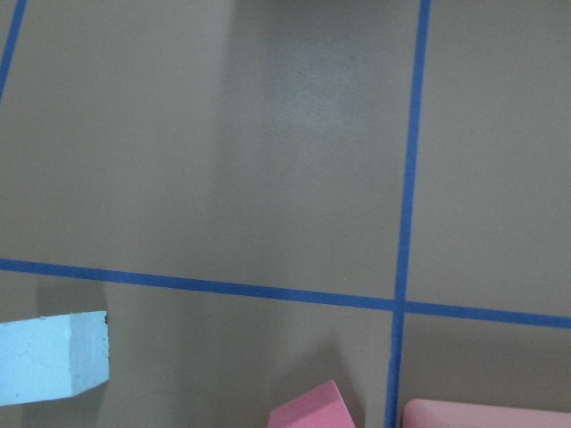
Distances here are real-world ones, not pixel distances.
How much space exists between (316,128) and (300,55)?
0.07 meters

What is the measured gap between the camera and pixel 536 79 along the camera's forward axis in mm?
383

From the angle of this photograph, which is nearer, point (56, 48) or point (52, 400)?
point (52, 400)

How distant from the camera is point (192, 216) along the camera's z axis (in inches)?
14.66

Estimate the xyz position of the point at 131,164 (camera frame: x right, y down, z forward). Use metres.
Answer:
(-0.142, -0.044, 0.379)

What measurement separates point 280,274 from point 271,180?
8.5 cm

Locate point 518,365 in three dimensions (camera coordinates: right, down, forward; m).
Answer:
(0.200, 0.131, 0.352)

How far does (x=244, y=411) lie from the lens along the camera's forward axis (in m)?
0.35

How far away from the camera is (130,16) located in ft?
1.30

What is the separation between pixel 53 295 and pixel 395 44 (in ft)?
1.28

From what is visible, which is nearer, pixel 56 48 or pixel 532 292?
pixel 532 292

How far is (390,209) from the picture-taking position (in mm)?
370

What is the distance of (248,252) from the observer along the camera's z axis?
36.8 centimetres

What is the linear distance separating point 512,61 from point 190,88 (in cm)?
30.4

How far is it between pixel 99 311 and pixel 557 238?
1.344 feet

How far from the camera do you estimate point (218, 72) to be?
1.276 feet

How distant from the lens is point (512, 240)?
14.36 inches

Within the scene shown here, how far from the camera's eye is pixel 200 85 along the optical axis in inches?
15.26

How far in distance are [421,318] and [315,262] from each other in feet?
0.34

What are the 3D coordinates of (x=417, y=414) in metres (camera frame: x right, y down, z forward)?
(0.109, 0.167, 0.339)
